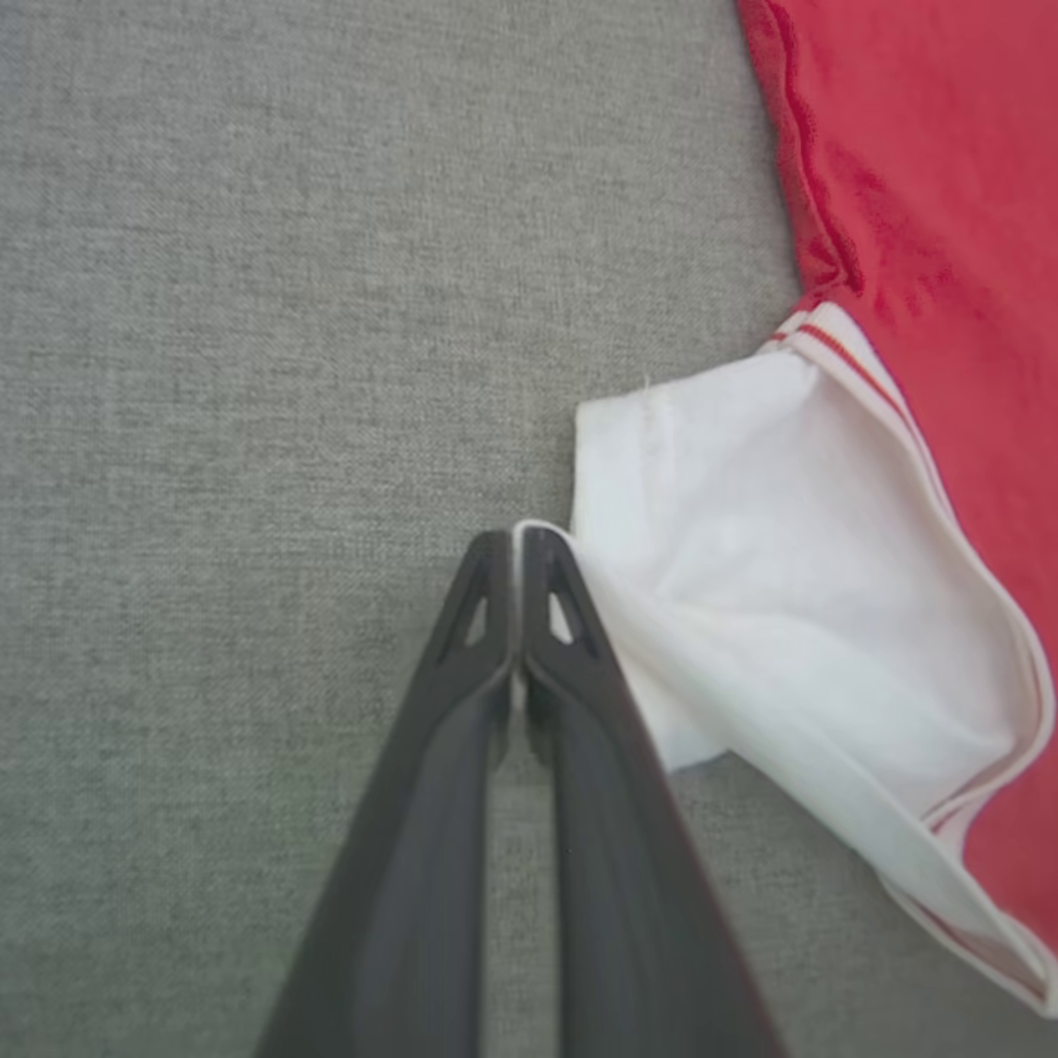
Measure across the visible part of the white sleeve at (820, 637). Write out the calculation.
Real span ≈ 13.0 cm
Endpoints: (699, 373), (971, 964)
Span in the image = √((971 − 699)² + (964 − 373)²) = 651 px
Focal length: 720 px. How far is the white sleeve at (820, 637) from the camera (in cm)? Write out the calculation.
Distance from the camera = focal length × real span / span in the image = 720 × 13.0 / 651 = 14.4 cm
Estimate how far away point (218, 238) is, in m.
0.129
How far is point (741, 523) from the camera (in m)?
0.134
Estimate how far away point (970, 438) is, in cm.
16.2
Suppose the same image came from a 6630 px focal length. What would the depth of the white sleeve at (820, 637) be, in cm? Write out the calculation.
Distance from the camera = focal length × real span / span in the image = 6630 × 13.0 / 651 = 132.4 cm
